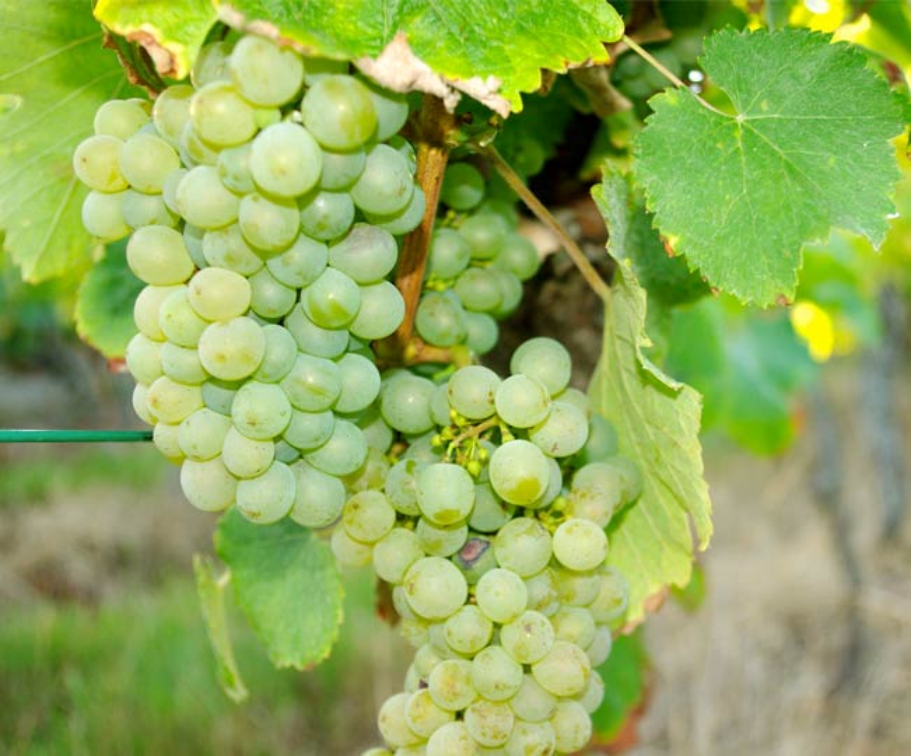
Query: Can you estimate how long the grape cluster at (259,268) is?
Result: 9.9 cm.
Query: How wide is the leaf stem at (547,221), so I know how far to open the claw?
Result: 0.3 cm.
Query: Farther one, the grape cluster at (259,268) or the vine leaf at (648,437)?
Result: The vine leaf.
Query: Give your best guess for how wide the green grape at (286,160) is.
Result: 1.4 cm.
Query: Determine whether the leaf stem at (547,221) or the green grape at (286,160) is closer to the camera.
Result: The green grape.
